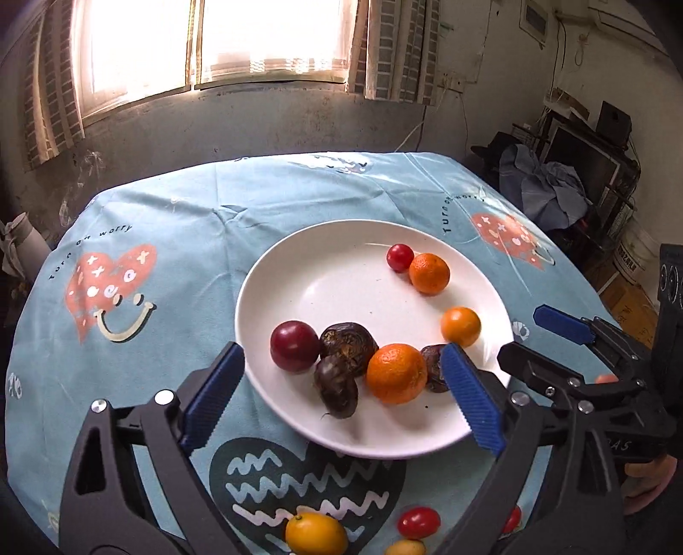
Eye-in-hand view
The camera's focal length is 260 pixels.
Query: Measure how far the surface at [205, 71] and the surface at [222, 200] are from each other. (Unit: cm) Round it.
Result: About 67 centimeters.
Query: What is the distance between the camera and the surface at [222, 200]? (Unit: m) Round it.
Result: Maybe 0.34 meters.
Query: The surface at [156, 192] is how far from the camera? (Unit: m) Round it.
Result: About 0.36 meters from the camera.
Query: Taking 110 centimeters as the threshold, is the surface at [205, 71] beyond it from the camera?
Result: no
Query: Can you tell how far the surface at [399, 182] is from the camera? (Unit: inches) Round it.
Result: That's 17 inches.
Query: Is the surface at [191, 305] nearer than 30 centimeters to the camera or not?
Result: yes
